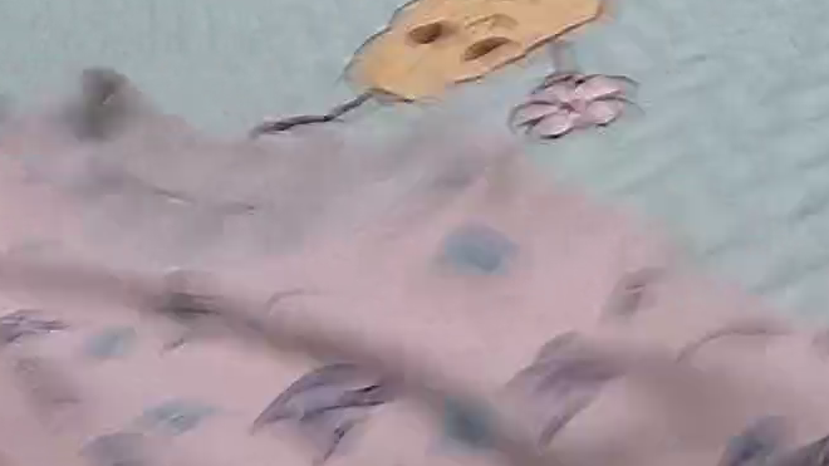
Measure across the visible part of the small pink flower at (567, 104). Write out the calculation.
Actual size ≈ 3.5 cm
Opposite edges: (511, 113), (629, 96)
Size in pixels = √((629 − 511)² + (113 − 96)²) = 119 px
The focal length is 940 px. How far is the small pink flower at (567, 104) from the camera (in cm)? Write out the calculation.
Distance = focal length × actual size ÷ size in pixels = 940 × 3.5 ÷ 119 = 27.6 cm
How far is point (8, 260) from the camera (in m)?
0.258
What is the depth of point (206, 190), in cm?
26.9
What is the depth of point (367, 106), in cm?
29.6
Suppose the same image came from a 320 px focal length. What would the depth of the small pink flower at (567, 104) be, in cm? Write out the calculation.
Distance = focal length × actual size ÷ size in pixels = 320 × 3.5 ÷ 119 = 9.4 cm
